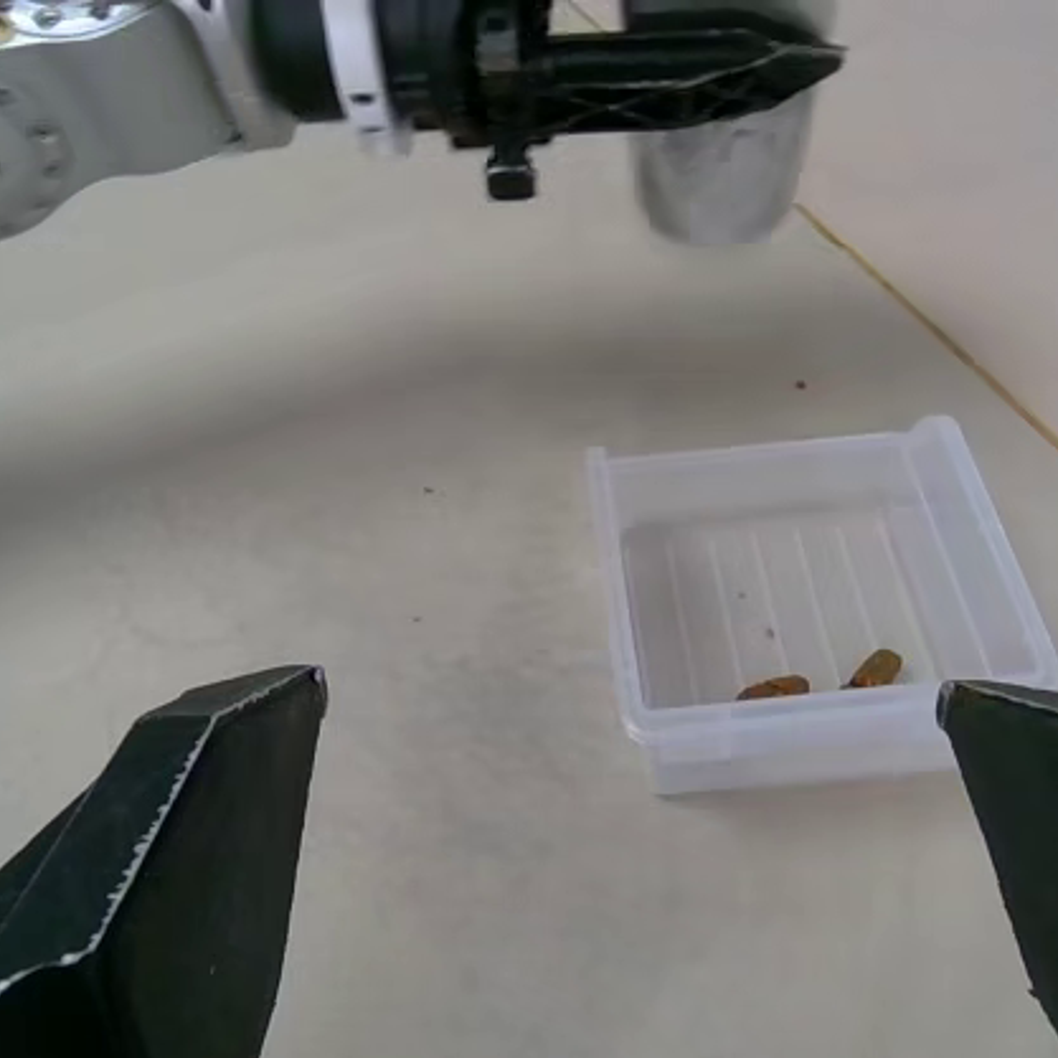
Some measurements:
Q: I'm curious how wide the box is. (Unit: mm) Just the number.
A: 108
